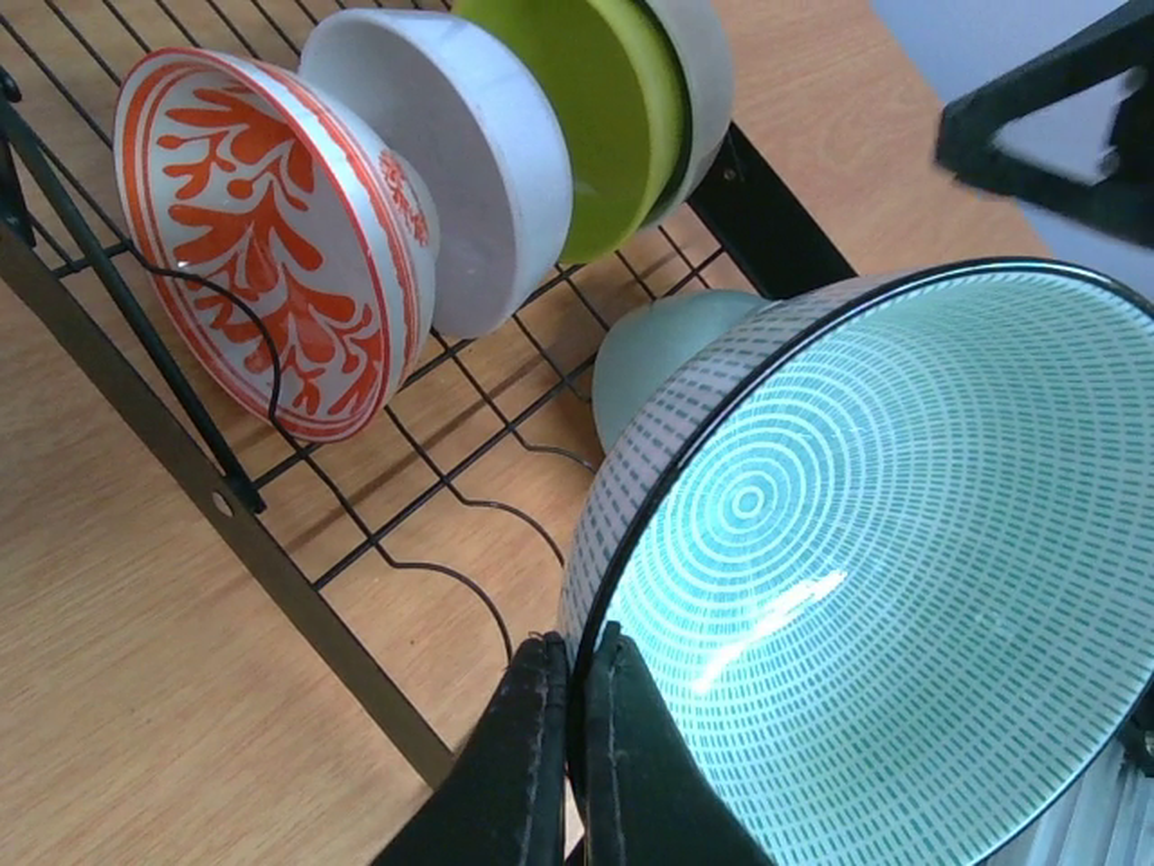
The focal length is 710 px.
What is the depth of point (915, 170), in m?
0.557
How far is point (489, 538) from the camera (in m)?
0.282
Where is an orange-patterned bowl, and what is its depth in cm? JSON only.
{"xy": [258, 188], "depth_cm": 23.9}
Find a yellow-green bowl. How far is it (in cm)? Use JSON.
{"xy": [603, 62], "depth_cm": 24.8}
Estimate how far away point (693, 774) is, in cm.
6.2
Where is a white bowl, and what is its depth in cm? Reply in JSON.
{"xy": [446, 94], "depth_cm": 20.2}
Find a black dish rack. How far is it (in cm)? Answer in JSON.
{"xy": [42, 184], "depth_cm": 15.9}
